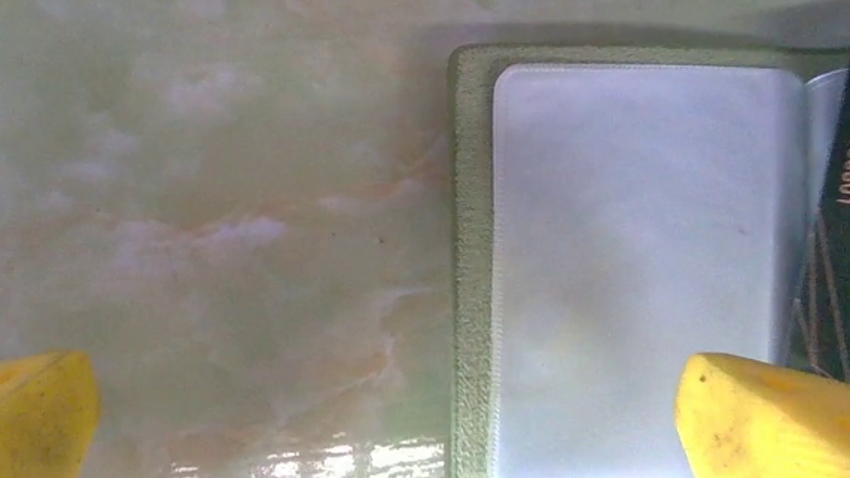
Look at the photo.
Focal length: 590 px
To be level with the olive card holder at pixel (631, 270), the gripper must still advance 1.1 in.
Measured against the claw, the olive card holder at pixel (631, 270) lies right.
